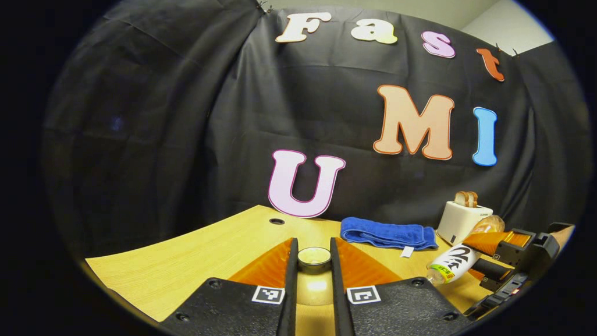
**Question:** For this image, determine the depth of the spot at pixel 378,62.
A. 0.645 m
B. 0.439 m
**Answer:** A.

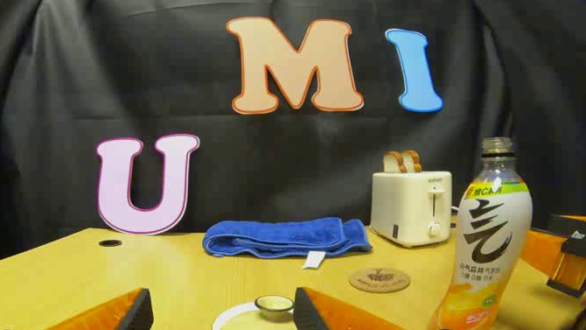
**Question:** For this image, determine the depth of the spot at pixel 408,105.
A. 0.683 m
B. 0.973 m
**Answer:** A.

